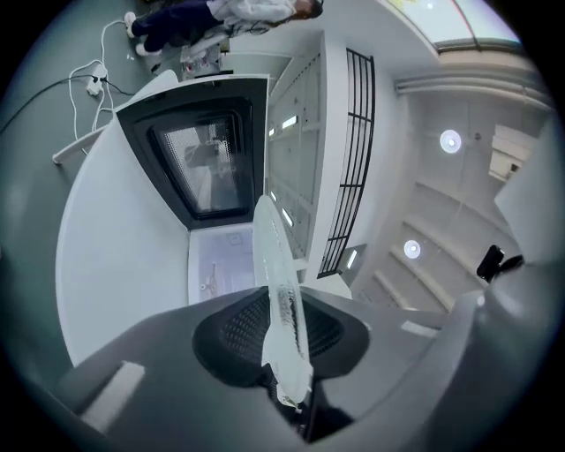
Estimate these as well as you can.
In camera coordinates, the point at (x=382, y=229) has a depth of 364 centimetres.
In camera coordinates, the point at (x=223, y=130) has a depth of 20 centimetres.
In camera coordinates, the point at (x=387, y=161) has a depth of 260 centimetres.
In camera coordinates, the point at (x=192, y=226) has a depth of 36 centimetres.
